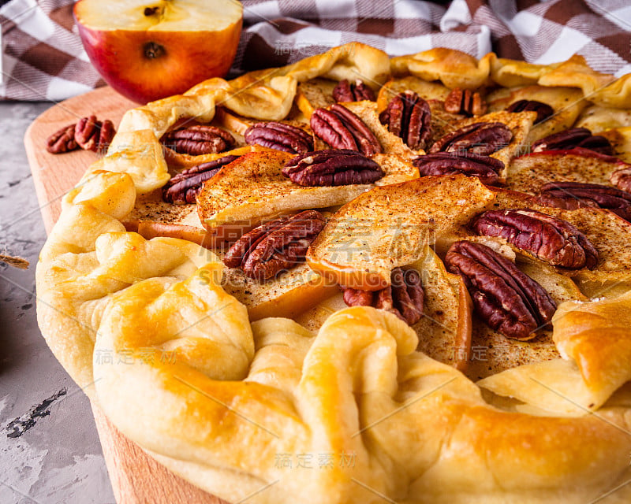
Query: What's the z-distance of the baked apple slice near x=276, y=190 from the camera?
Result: About 25.0 centimetres.
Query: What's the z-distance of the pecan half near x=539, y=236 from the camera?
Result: About 23.2 centimetres.
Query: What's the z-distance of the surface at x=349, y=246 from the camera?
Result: About 23.3 centimetres.
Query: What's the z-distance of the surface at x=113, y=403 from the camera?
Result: About 19.8 centimetres.
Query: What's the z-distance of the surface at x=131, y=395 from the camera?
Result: About 19.6 centimetres.
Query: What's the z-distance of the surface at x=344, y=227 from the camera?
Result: About 24.0 centimetres.
